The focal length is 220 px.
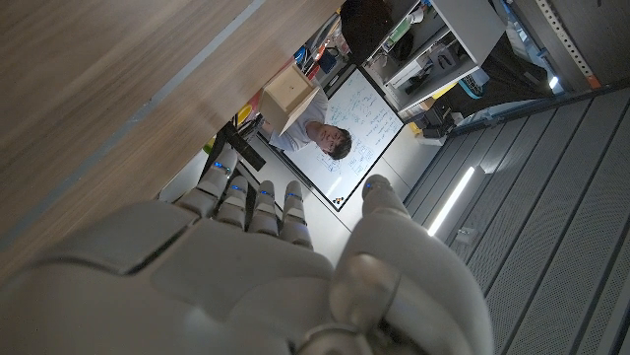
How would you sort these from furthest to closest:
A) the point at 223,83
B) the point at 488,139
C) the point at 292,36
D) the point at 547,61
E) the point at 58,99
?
the point at 488,139
the point at 547,61
the point at 292,36
the point at 223,83
the point at 58,99

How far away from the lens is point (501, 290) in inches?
49.62

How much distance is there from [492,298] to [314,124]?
4.685 feet

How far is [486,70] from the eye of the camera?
1.858m

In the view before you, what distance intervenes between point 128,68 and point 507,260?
1868mm

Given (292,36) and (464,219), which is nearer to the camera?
(292,36)

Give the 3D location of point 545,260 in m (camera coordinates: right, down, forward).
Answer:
(1.287, 0.394, 1.193)

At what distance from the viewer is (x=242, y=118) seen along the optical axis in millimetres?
698

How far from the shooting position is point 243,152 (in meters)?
0.580

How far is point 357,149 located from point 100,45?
2.137 meters

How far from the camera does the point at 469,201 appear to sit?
1.878 metres

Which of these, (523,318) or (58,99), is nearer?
(58,99)

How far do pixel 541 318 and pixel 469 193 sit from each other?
3.310 feet

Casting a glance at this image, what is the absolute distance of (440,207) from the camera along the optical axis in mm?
2098

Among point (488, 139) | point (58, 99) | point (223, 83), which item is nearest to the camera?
point (58, 99)

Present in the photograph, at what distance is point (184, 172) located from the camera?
740 mm

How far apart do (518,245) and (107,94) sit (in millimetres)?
1927

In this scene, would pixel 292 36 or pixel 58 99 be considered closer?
pixel 58 99

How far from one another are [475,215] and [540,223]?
16.13 inches

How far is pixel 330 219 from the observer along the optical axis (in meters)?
2.386

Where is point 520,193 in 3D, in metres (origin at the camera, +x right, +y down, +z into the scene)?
(1.517, 0.073, 1.578)

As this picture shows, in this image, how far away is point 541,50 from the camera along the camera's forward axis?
1.649 metres

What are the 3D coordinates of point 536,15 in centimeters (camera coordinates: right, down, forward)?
(159.8, -109.1, 154.0)
